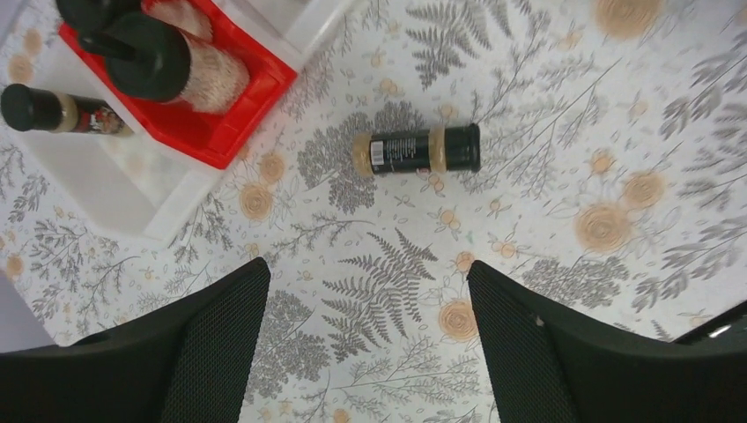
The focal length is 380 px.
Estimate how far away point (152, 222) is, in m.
0.38
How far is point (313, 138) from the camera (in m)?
0.37
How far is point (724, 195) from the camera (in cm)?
28.8
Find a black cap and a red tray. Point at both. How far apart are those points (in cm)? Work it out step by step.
Black cap: at (32, 107), depth ≈ 32.5 cm
Red tray: at (209, 137), depth ≈ 36.2 cm
Offset in the image plane ≈ 14.0 cm
Depth offset = 36.2 - 32.5 = 3.7 cm
Straight-line distance = sqrt(offset in the image plane^2 + depth offset^2) = sqrt(14.0^2 + 3.7^2) = 14.5 cm
